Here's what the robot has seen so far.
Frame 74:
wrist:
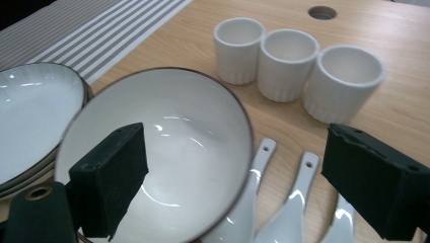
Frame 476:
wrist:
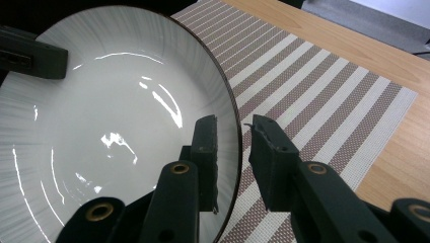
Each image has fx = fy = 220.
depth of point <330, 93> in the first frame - 22.1cm
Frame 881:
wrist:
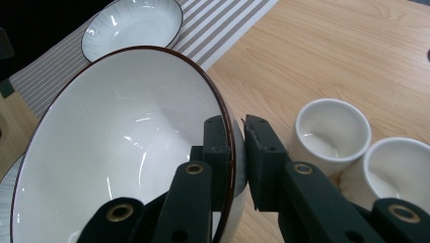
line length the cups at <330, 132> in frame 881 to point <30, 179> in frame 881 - 25.9cm
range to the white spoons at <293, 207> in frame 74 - 19.8cm
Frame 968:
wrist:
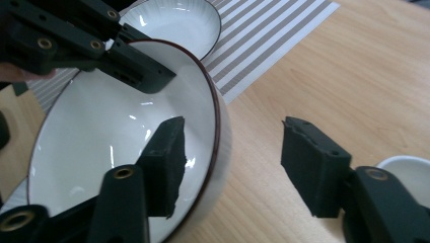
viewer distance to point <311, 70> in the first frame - 24.3cm
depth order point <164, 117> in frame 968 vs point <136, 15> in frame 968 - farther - point <136, 15> in frame 968
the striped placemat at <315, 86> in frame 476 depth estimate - 22.8cm
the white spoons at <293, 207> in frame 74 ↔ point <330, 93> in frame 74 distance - 11.8cm
